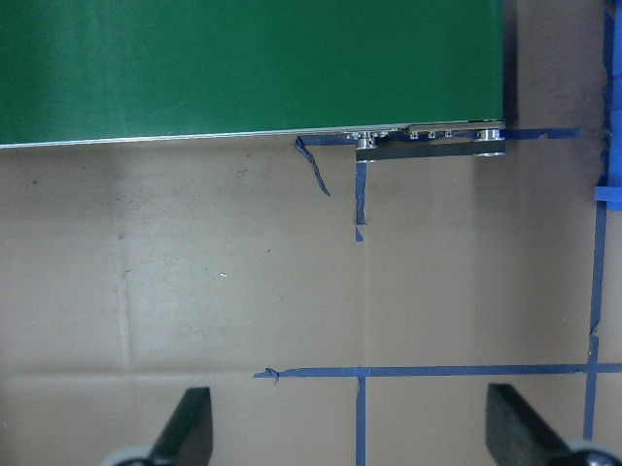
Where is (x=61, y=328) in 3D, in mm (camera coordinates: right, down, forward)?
(-265, 101, 475)

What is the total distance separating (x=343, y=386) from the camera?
475mm

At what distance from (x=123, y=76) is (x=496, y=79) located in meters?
0.306

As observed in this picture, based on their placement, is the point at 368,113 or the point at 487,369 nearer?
the point at 368,113

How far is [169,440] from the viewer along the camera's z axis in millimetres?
113

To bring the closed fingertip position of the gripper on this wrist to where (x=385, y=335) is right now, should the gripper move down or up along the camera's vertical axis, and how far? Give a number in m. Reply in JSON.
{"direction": "down", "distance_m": 0.048}

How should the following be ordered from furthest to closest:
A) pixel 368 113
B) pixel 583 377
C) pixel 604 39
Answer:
1. pixel 583 377
2. pixel 604 39
3. pixel 368 113

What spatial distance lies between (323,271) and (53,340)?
294mm

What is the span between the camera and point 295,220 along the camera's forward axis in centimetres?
45.6

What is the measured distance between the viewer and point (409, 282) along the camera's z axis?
0.461m

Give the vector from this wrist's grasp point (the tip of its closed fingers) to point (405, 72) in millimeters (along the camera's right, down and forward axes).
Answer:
(64, -189, 209)

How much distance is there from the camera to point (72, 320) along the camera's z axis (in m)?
0.474

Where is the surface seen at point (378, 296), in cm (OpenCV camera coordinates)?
(6.7, 6.5, 46.3)

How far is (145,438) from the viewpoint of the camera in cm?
48.7

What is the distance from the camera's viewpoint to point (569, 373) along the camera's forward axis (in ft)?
1.534

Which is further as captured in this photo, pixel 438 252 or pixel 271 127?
pixel 438 252

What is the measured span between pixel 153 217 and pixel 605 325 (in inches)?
18.72

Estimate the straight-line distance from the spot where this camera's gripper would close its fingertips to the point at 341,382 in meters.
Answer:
0.330

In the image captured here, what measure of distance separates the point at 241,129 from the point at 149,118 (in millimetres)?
78

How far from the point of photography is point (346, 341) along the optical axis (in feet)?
1.539

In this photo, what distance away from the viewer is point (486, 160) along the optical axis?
44.5 centimetres

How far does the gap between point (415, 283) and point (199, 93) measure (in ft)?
0.897

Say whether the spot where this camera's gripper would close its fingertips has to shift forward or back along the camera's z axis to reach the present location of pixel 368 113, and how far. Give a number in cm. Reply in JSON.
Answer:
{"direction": "forward", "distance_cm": 21.2}

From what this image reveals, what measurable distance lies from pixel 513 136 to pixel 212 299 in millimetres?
343

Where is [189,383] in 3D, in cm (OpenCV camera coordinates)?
(-13.1, 16.0, 47.9)

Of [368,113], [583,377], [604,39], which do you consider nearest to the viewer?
[368,113]
